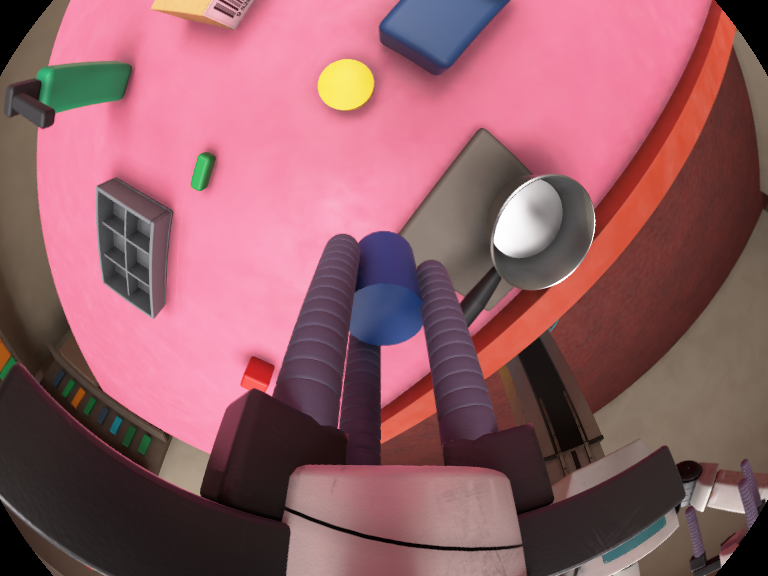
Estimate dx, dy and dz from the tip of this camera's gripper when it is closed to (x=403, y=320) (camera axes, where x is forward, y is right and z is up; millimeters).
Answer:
(-27, 10, -20)

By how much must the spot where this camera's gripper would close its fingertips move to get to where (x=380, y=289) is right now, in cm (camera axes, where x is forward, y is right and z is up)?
(-3.6, 0.1, -0.7)

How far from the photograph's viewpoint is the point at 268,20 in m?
0.138

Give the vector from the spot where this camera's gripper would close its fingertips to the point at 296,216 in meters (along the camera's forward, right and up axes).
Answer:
(0.120, -0.090, 0.069)

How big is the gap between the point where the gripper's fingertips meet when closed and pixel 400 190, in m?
0.140

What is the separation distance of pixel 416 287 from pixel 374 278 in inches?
0.74

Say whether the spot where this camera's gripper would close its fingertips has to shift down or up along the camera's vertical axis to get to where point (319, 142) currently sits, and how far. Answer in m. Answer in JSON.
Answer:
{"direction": "up", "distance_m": 0.131}

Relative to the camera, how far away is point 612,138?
7.51 inches

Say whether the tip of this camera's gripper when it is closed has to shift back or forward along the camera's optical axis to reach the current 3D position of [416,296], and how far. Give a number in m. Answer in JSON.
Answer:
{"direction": "back", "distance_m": 0.034}

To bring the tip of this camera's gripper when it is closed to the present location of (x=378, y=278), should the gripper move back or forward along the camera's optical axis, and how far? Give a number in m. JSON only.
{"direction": "back", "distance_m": 0.035}

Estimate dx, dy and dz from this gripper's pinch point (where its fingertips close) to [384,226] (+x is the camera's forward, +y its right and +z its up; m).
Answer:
(0.128, 0.002, 0.058)

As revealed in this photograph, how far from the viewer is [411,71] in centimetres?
17.9

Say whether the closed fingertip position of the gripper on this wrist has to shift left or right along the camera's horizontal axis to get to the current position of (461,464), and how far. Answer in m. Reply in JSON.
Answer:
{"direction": "right", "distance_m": 0.020}

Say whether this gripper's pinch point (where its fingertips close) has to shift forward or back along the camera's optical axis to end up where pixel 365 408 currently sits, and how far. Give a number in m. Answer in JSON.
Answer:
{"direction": "back", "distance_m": 0.045}

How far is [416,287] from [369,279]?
21mm

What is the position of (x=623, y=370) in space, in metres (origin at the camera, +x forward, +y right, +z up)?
(1.887, 2.539, -0.874)

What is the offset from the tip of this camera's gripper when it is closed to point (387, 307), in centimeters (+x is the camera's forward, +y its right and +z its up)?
(-3.1, 0.3, -1.4)

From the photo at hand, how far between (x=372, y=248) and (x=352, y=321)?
38 mm

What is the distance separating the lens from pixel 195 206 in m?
0.246

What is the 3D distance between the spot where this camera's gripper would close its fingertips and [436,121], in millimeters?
168
